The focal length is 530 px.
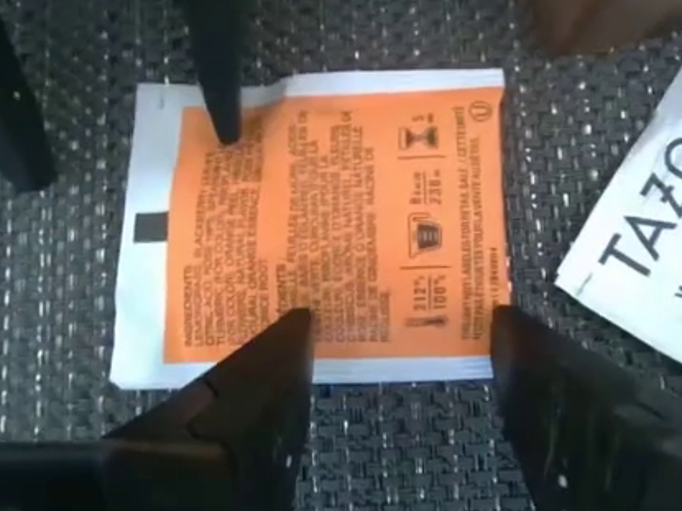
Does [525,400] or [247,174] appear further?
[247,174]

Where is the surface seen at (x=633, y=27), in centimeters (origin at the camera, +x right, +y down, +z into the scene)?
(6.4, -5.0, 11.4)

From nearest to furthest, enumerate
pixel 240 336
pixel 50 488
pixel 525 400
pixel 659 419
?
pixel 50 488, pixel 659 419, pixel 525 400, pixel 240 336

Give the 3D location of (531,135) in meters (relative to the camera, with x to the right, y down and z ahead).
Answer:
(0.042, -0.026, 0.116)

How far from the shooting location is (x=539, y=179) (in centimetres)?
11.4

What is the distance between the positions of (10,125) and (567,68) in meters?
0.117

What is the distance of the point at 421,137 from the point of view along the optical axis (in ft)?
0.376

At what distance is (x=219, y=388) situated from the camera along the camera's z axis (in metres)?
0.072

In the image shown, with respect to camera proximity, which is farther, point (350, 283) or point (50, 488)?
point (350, 283)

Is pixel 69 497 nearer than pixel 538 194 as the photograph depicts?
Yes

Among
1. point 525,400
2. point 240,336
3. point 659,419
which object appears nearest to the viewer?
point 659,419

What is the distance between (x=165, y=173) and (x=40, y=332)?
0.143ft

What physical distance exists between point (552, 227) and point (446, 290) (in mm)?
27

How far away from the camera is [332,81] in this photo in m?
0.120

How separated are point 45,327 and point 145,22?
2.89 inches

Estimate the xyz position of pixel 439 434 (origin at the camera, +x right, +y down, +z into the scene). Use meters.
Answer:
(0.020, 0.037, 0.109)

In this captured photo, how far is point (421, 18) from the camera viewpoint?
12.1 centimetres

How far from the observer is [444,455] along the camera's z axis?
0.355 feet

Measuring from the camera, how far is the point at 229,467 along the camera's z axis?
6.1 centimetres

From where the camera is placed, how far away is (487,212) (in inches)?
4.35

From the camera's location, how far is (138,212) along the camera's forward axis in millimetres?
119

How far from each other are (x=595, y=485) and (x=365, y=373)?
50mm

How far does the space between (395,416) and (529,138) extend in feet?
0.217
